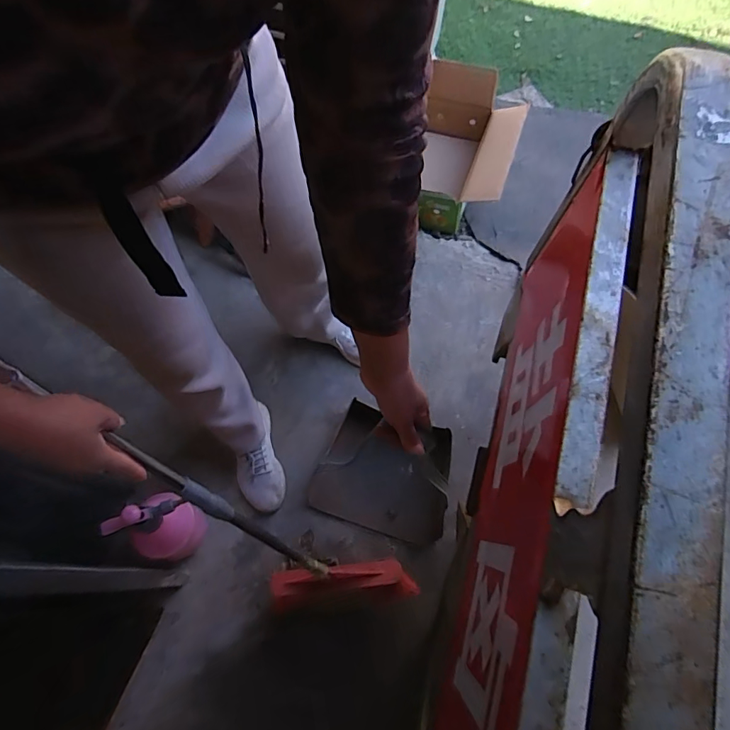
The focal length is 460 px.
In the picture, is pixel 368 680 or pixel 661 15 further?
pixel 661 15

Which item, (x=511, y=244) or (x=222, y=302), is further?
(x=511, y=244)

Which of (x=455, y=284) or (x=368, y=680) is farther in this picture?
(x=455, y=284)

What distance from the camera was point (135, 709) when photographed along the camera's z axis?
0.972 m

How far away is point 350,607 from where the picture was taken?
1.011 meters

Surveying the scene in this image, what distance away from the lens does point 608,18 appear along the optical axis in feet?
6.131

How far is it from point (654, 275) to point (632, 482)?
0.125 m

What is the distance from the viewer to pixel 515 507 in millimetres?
456

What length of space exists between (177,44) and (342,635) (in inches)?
41.62

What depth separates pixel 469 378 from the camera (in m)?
1.237

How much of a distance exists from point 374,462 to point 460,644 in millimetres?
629

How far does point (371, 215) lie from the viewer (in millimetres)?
382

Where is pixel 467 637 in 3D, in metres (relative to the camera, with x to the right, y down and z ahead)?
(0.109, 0.289, 0.489)

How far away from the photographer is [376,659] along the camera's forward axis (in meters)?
0.946

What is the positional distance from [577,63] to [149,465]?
79.28 inches

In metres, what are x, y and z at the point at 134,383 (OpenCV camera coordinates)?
(-0.564, 0.046, 1.125)

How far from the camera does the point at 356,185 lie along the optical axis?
358 mm

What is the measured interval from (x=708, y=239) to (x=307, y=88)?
267 mm

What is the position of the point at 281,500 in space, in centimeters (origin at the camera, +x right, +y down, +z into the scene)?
(-20.2, 32.6, 110.7)

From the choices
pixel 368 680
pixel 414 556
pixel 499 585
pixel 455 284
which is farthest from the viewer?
pixel 455 284

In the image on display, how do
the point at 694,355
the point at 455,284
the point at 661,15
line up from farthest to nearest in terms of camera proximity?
the point at 661,15 > the point at 455,284 > the point at 694,355

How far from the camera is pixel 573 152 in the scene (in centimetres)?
163.9

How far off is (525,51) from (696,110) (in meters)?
1.828
